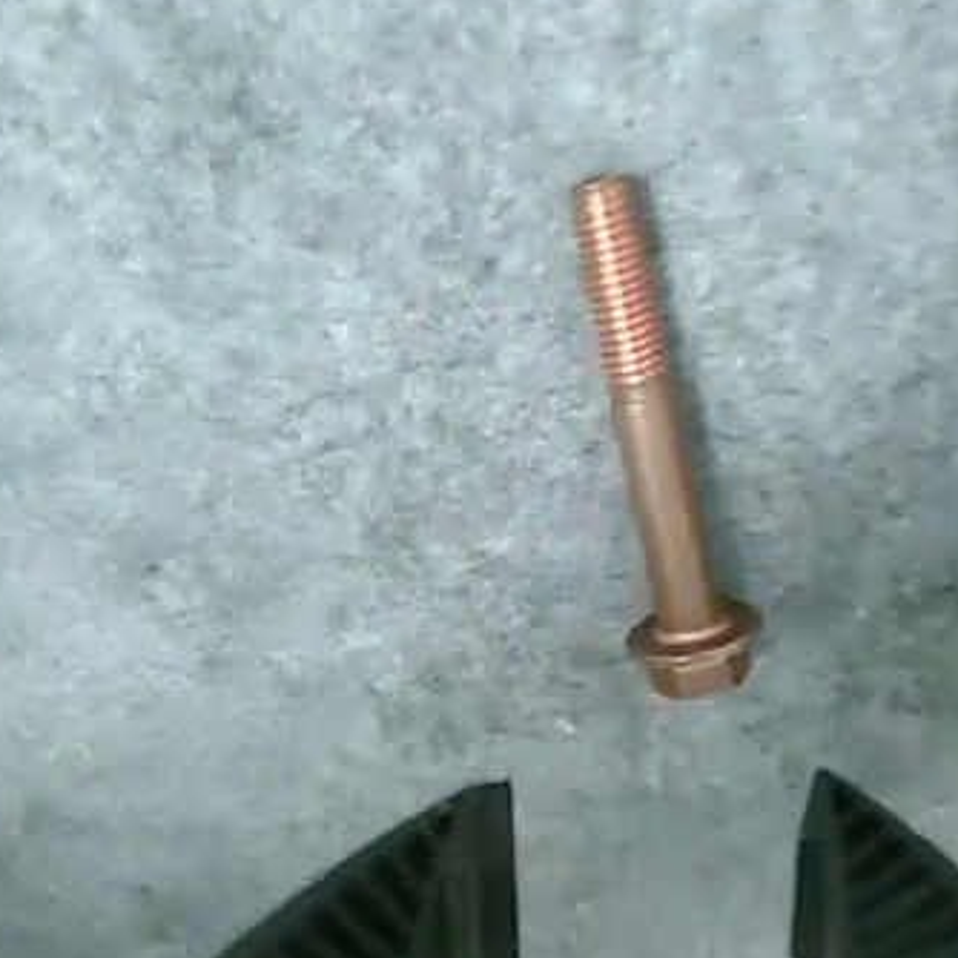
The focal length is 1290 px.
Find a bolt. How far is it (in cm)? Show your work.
Pixel: (658, 460)
Edge pixels: (635, 180), (700, 695)
Span in the image = sqrt((700 - 635)^2 + (695 - 180)^2) = 519 px
Physical span: about 7.6 cm
Depth = focal length * physical span / span in the image = 1290 * 7.6 / 519 = 18.9 cm
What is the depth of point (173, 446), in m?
0.184
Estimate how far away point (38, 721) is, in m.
0.198
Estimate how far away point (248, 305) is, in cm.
17.7
